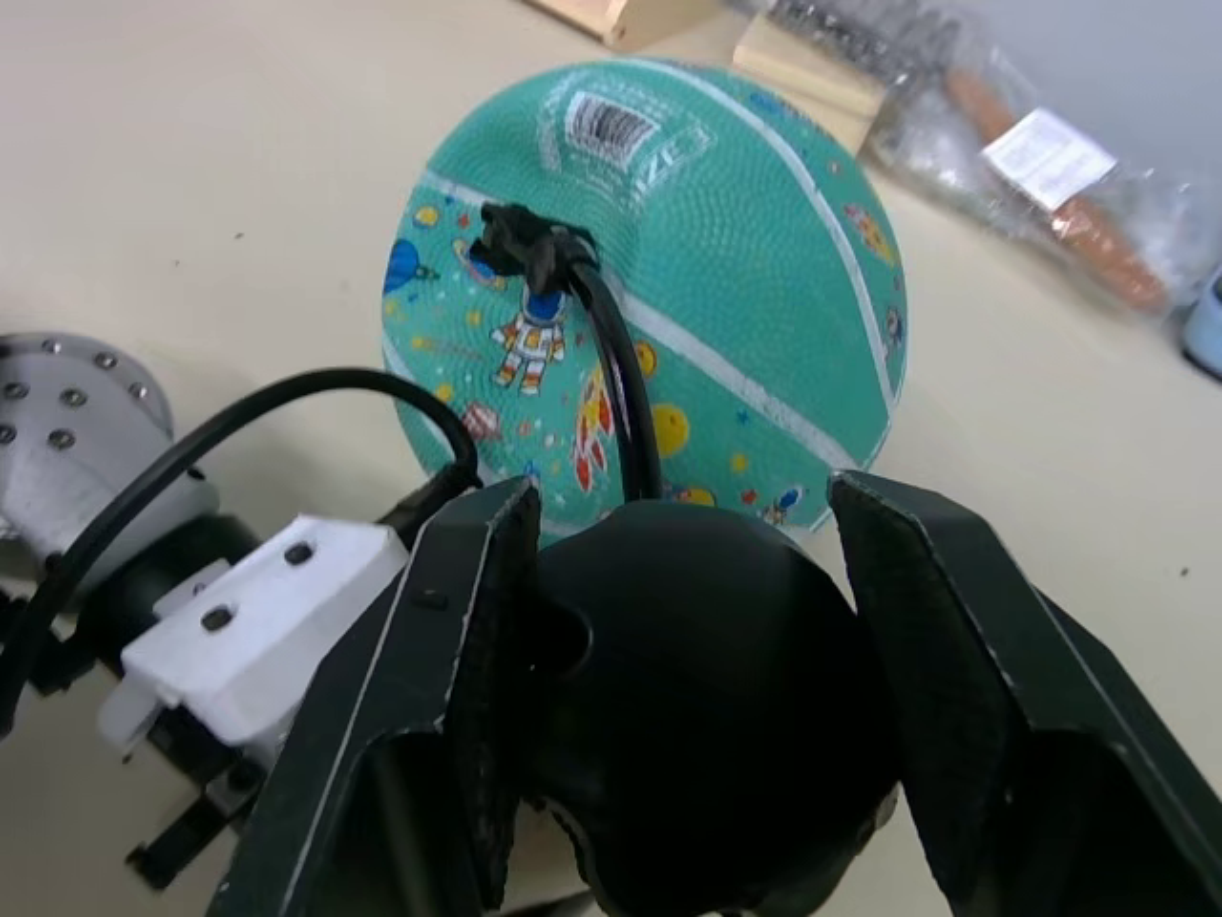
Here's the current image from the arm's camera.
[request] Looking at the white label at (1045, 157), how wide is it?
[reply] 6.1 cm.
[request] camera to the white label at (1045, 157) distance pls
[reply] 46.6 cm.
